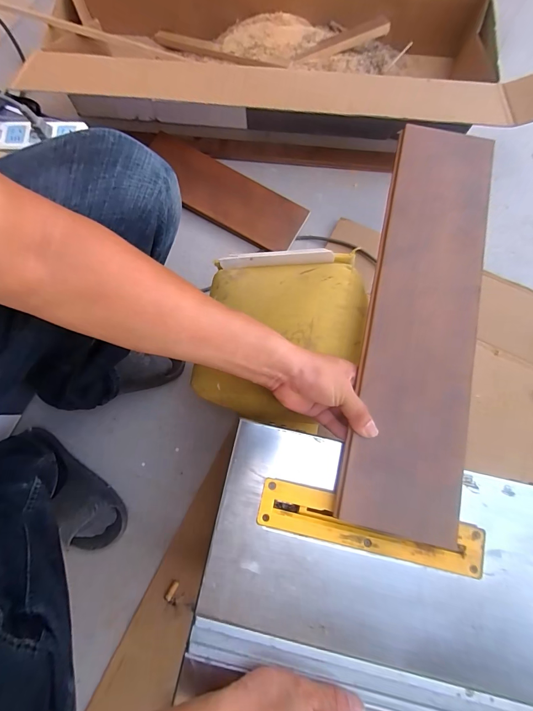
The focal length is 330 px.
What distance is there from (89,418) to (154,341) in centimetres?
45.6

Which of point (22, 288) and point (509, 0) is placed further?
point (509, 0)

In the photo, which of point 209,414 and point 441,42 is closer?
point 209,414

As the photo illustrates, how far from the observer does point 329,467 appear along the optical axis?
377mm

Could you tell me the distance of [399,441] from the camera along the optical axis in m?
0.36

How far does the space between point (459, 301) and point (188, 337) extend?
12.84 inches

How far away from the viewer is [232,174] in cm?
75.1

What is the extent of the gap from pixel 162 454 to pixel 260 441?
0.35 meters

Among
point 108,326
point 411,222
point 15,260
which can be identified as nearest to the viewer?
point 15,260

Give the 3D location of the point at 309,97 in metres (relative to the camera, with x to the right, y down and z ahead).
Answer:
(0.081, -0.480, 0.620)

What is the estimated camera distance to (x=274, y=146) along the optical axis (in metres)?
0.77

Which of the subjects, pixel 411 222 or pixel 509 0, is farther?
pixel 509 0

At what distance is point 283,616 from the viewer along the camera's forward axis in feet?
1.13

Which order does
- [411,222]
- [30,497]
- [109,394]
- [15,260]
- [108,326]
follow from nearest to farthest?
[15,260], [108,326], [411,222], [30,497], [109,394]

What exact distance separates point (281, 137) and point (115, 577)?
3.414 ft

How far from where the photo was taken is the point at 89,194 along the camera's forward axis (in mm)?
315

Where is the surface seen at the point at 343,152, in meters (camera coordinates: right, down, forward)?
(0.180, -0.474, 0.777)

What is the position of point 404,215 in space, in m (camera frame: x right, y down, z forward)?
(0.178, -0.181, 0.430)

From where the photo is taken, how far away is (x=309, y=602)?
345 mm

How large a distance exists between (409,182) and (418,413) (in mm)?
301

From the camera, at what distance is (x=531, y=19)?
0.86 metres

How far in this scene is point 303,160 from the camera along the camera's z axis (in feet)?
2.57

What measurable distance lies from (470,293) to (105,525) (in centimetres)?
69.9
